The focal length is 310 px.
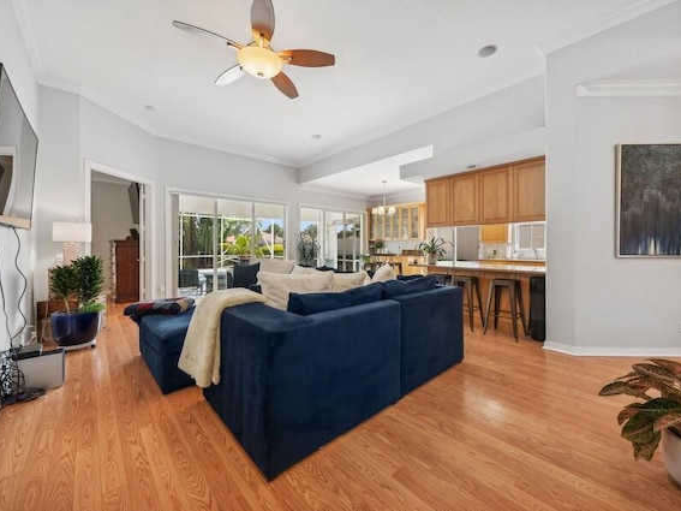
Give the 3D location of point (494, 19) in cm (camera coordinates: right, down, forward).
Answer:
(139, -211, 270)

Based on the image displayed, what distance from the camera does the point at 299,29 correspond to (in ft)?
9.41

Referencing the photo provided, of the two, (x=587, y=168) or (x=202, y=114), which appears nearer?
(x=587, y=168)

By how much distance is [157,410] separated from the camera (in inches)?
83.5

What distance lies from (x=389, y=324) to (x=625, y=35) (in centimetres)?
339

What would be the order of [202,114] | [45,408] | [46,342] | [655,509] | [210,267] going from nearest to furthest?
[655,509] < [45,408] < [46,342] < [202,114] < [210,267]

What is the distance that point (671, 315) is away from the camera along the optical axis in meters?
2.99

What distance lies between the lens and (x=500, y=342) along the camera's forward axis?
141 inches

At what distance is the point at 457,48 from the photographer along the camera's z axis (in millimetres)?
3109

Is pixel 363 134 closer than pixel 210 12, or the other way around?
pixel 210 12

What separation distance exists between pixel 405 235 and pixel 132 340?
7.01m

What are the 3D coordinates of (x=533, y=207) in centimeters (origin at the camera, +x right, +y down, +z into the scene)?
(250, -62, 385)

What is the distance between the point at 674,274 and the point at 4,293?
597 cm

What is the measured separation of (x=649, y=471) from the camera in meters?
1.48

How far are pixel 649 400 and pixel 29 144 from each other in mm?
4464

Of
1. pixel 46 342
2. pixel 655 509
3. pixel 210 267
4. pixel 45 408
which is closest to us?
pixel 655 509

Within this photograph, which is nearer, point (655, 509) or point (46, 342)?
point (655, 509)

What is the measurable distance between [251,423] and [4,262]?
7.96 feet

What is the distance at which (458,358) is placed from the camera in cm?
290

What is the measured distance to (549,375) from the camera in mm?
2613

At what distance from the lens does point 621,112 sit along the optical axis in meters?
3.03

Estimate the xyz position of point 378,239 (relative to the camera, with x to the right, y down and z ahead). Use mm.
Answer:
(1227, -486, 9524)

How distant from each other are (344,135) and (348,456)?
508cm
